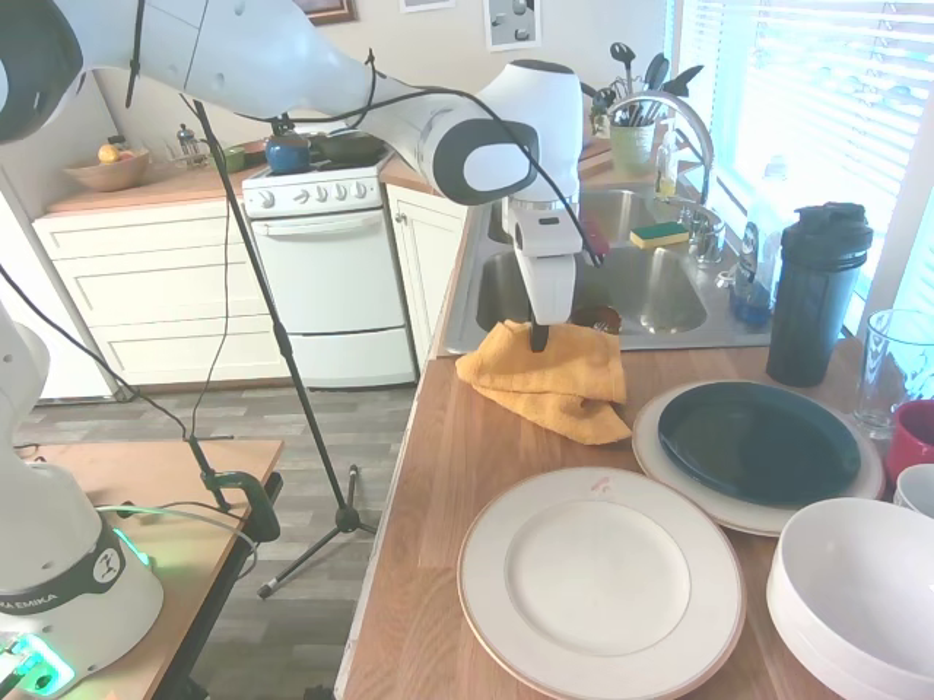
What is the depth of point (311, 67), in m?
0.490
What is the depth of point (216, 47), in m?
0.417
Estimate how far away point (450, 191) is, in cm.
56.3
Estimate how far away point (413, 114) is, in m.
0.611
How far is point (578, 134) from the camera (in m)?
0.587
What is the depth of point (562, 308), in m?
0.622
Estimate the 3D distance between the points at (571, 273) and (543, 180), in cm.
10.2
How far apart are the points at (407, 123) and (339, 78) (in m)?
0.084
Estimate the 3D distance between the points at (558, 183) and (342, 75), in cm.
24.3
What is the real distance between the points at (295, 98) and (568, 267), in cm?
30.7
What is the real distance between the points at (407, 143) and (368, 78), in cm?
7.4
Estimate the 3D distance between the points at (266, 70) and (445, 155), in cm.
17.1
